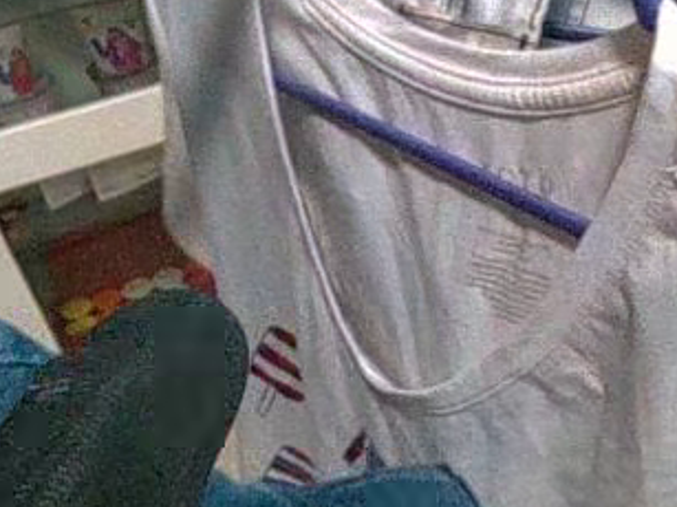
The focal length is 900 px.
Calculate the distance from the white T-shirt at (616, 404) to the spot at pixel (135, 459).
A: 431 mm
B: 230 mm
B
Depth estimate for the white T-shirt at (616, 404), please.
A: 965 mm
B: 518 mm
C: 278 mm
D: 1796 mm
C
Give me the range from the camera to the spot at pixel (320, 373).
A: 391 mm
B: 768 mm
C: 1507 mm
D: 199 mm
A
